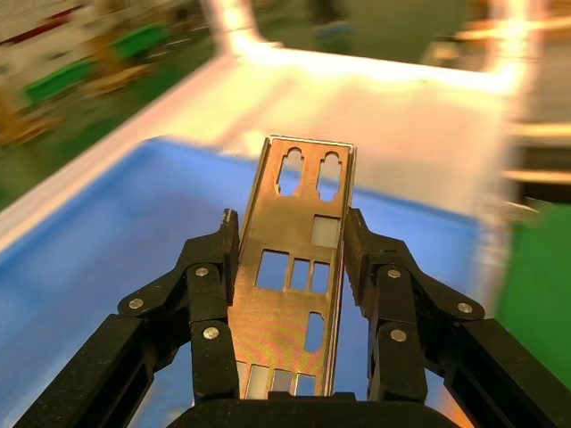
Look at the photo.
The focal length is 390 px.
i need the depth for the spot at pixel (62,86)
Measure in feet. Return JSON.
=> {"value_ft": 11.2}
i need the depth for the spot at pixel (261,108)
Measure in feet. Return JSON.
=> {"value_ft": 2.0}
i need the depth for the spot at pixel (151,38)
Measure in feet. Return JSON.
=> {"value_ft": 13.5}
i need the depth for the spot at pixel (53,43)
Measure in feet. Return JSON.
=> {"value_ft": 11.7}
